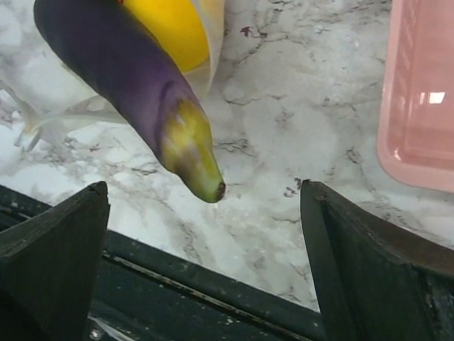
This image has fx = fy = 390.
Seen from the camera, would moving rightward make the gripper's sideways miss of the aubergine worse?
[a] no
[b] yes
[b] yes
If the image were flipped top to bottom before planning, on which side, right or left, would the aubergine appear?
[a] right
[b] left
[b] left
